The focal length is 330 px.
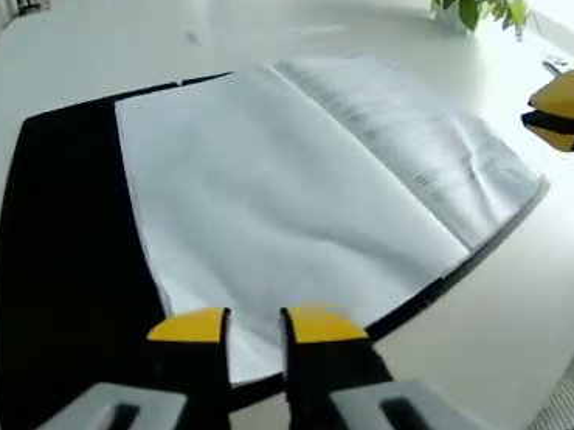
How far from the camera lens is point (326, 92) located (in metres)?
0.32

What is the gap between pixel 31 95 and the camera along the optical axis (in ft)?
0.96

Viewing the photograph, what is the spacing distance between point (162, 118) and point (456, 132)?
11.63 inches

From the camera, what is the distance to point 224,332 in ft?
0.32

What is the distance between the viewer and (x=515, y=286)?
0.20 m

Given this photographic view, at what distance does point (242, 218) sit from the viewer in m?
0.21

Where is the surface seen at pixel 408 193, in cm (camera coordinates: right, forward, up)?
(9.1, 23.3, 1.4)

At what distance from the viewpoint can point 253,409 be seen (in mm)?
137

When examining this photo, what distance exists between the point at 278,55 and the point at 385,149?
9.41 inches

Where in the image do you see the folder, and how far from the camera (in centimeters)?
(67, 253), 17.4 centimeters

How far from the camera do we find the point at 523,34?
96.4 cm

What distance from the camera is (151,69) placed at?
35.3cm

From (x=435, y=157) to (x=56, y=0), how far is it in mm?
2358

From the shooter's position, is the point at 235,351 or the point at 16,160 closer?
the point at 235,351

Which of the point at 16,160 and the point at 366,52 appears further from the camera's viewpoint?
the point at 366,52

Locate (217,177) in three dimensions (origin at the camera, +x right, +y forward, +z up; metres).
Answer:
(-0.050, 0.232, 0.027)

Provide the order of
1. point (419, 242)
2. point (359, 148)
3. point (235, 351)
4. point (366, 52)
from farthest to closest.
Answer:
point (366, 52), point (359, 148), point (419, 242), point (235, 351)

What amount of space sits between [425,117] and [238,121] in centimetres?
19.7
